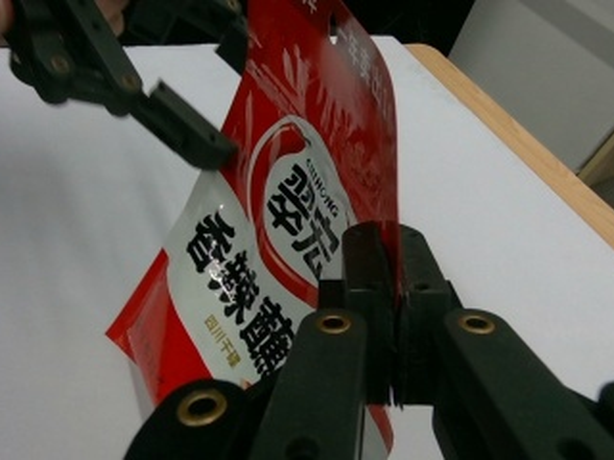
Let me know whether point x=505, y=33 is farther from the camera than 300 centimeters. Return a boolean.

false

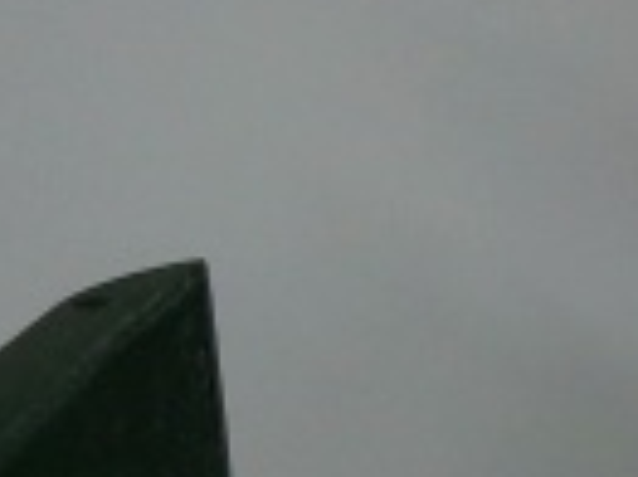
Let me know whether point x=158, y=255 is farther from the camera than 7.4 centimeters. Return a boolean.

true

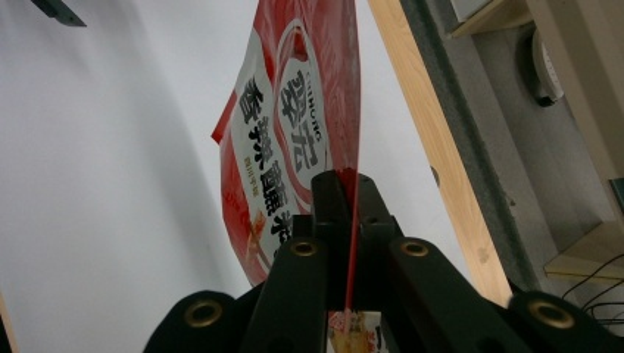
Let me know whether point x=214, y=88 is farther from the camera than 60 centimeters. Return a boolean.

false

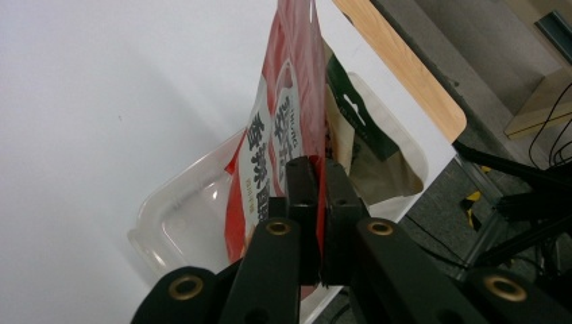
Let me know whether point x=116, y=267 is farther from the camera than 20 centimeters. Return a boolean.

true

